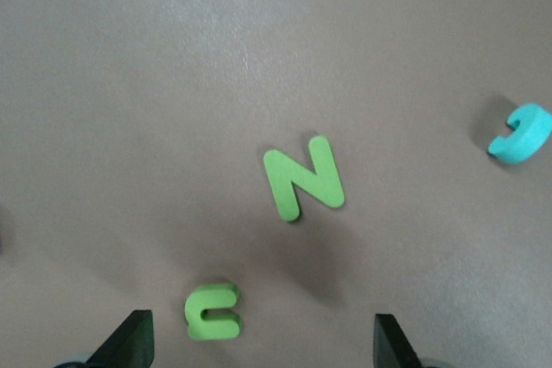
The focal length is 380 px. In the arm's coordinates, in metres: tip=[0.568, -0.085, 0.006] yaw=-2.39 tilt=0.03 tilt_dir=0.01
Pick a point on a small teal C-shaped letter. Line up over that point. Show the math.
Small teal C-shaped letter: at (531, 122)
Where the gripper would land: (266, 319)
Offset right in the image ≈ 0.107 m
Offset up in the image ≈ 0.087 m
Image right, in the arm's axes = (cos(yaw), sin(yaw)) = (cos(-2.39), sin(-2.39)) = (-0.731, -0.683)
Image up, in the arm's axes = (-sin(yaw), cos(yaw)) = (0.683, -0.731)
Move = offset right · image right + offset up · image up = 0.107 · (-0.731, -0.683) + 0.087 · (0.683, -0.731) = (-0.019, -0.137) m
Goal = tip + move = (0.568, -0.085) + (-0.019, -0.137) = (0.549, -0.222) m
Length of the move = √((-0.019)² + (-0.137)²) = 0.138 m
Already lined up (within 0.02 m)? 0.138 ≥ 0.02, so no
